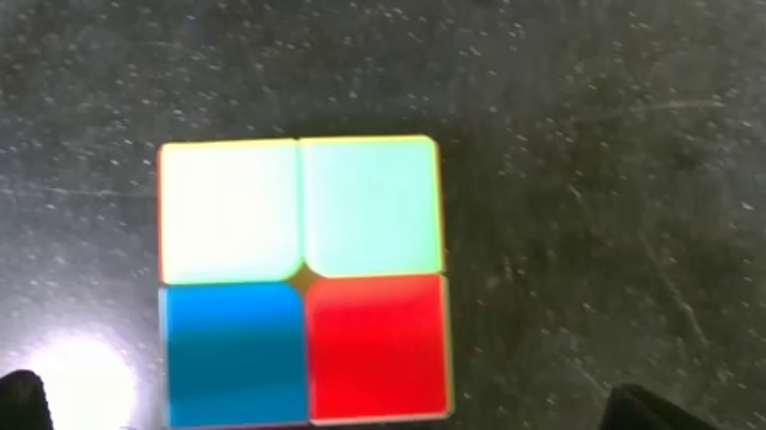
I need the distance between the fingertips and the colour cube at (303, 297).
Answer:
1.8 centimetres.
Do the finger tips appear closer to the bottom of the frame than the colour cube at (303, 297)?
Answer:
Yes.
